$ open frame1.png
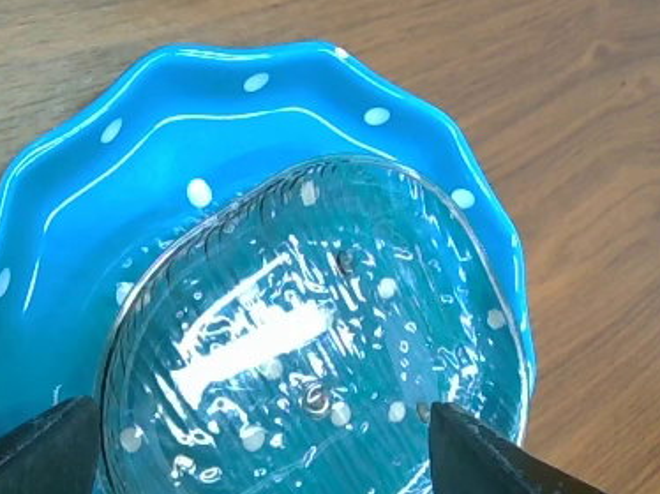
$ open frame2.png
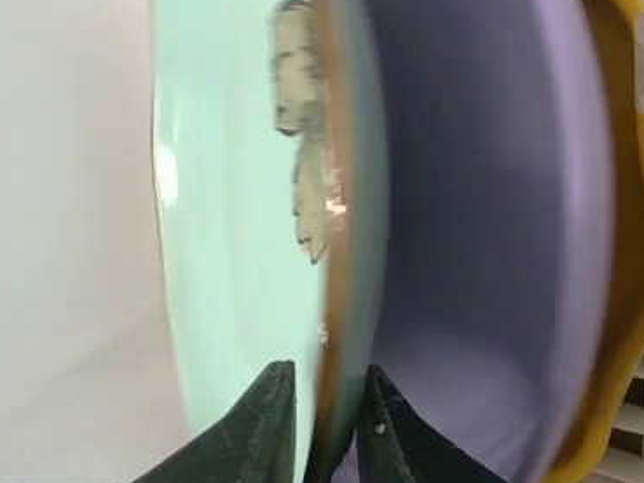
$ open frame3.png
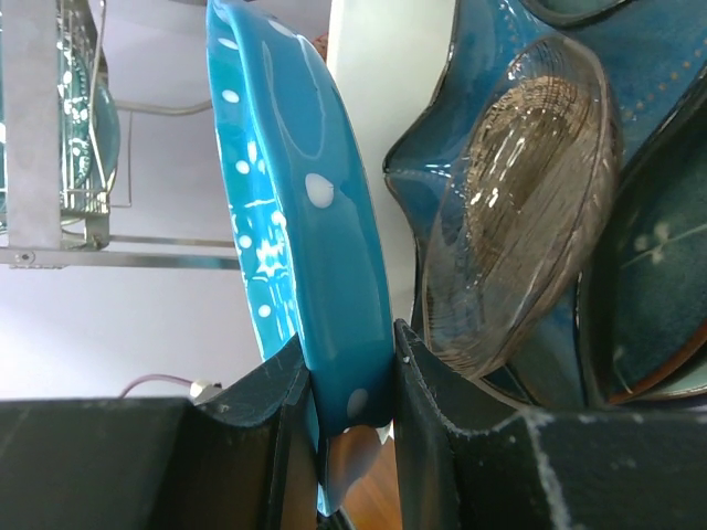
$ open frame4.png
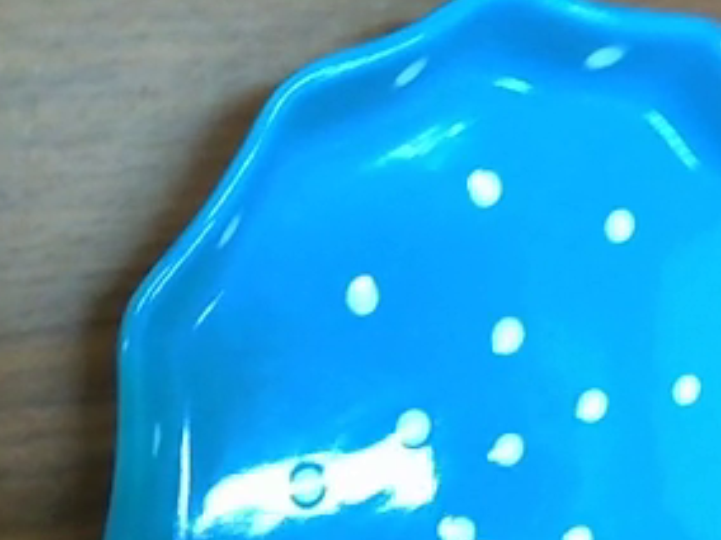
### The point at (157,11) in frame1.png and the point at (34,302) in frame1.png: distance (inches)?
3.7 inches

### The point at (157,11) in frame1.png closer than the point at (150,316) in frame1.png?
no

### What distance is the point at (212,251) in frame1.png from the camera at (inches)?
6.6 inches

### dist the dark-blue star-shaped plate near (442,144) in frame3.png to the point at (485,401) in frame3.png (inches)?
8.3 inches

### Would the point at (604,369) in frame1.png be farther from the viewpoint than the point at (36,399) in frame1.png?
yes

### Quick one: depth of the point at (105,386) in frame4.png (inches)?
7.6 inches

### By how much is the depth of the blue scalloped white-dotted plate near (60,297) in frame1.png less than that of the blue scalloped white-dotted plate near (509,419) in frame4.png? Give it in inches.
1.7 inches

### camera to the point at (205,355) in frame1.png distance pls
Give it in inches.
6.4 inches

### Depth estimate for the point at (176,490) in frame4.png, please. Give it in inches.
7.4 inches

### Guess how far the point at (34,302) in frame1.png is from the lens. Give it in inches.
6.9 inches

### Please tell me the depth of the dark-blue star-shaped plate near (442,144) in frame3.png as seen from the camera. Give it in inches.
10.3 inches

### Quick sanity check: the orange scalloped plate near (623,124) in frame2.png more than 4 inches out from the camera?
yes

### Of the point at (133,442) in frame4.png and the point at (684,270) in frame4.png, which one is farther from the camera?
the point at (684,270) in frame4.png

